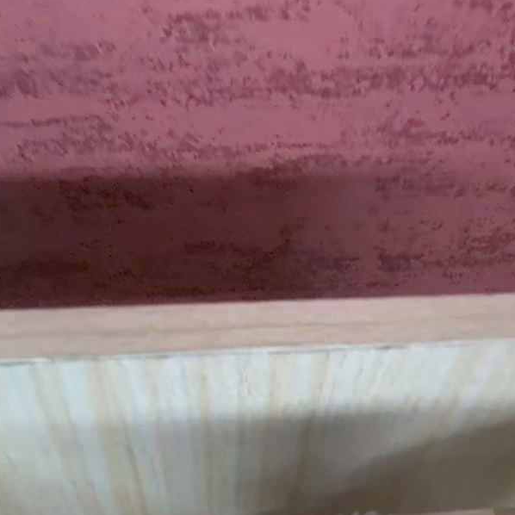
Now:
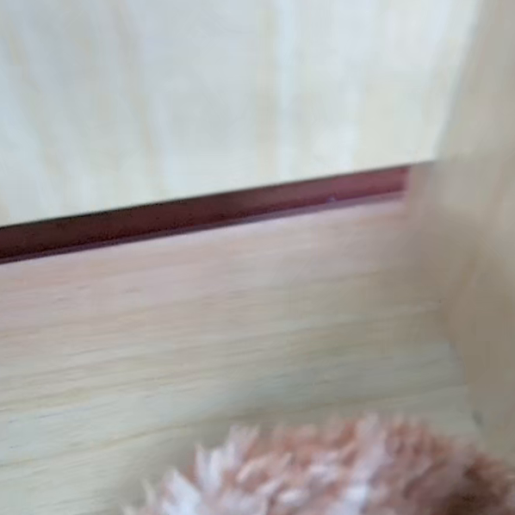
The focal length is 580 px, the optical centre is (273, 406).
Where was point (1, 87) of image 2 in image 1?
[188, 469]
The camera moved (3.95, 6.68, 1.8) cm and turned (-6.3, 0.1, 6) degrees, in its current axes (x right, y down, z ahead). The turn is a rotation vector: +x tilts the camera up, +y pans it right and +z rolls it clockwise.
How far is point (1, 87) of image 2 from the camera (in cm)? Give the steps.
In image 1: (188, 469)
Lens distortion: small, but non-square pixels can throw off triangulation
Estimated depth ≈ 12.8 cm
